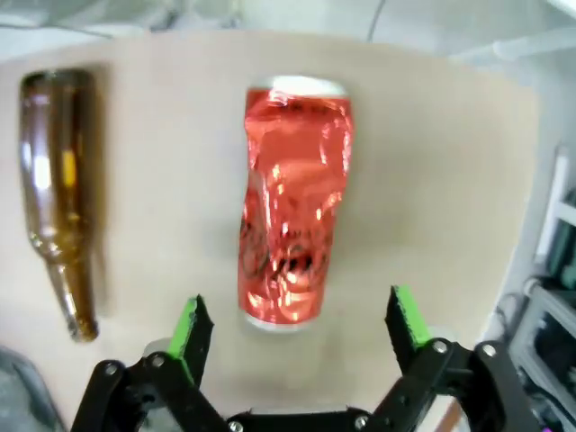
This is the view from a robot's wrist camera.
Prompt: Tell me the width of the crushed red can @ (299, 126) in the real world. (Unit: centimeters)
Response: about 4.6 centimetres

